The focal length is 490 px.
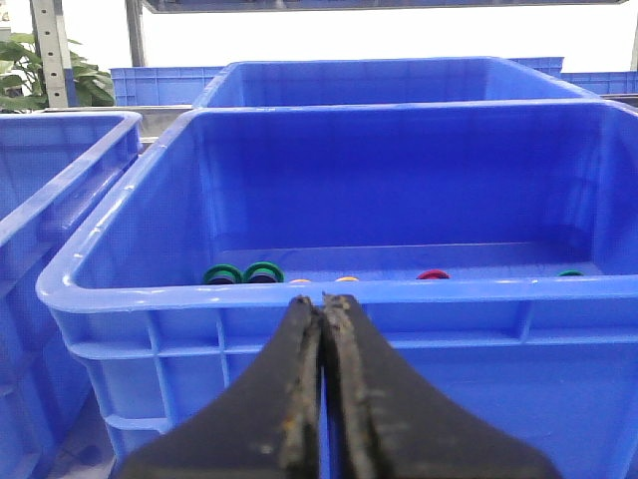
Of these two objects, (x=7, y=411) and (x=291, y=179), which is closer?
(x=7, y=411)

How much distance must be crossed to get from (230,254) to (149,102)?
1.141m

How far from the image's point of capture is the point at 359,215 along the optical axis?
53.3 centimetres

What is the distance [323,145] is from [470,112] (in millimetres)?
149

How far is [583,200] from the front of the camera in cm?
52.1

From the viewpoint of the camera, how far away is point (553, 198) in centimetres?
53.1

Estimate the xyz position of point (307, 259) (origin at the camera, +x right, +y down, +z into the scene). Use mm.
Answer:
(-13, 46, 530)

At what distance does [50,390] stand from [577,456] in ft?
0.973

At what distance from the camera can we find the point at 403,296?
0.678 ft

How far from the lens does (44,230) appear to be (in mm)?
292

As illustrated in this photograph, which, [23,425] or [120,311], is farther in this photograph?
[23,425]

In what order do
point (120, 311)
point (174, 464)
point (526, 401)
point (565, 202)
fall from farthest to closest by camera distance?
1. point (565, 202)
2. point (526, 401)
3. point (120, 311)
4. point (174, 464)

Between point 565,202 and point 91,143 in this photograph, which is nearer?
point 91,143

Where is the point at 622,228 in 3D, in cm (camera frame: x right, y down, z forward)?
(28.4, 1.0, 46.3)

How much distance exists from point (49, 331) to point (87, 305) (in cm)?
11.4

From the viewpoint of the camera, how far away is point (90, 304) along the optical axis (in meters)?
0.201

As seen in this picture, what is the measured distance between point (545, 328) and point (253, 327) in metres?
0.130

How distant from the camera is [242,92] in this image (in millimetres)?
791

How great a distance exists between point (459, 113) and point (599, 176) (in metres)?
0.157

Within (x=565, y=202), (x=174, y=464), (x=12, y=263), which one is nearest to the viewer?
(x=174, y=464)

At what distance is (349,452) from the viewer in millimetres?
72

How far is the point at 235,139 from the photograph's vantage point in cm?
49.0

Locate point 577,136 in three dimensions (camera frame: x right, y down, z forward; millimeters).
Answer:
(261, -82, 498)
